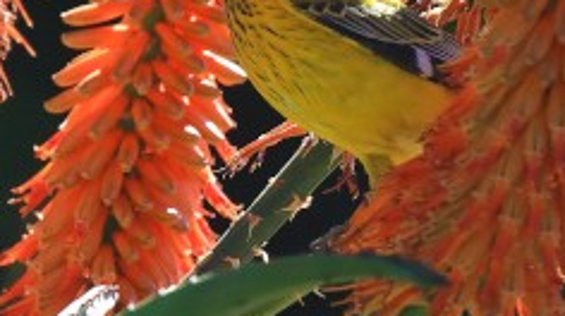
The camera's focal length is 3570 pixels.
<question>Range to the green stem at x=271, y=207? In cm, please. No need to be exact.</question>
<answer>112</answer>
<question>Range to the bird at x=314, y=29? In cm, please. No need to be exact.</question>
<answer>148</answer>
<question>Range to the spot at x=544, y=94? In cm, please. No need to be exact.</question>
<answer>97</answer>
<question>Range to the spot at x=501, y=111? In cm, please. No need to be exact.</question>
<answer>97</answer>
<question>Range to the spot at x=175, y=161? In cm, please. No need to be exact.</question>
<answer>114</answer>
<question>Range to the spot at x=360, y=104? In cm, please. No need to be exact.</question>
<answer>136</answer>
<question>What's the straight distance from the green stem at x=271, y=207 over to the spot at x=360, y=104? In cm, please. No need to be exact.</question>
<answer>25</answer>
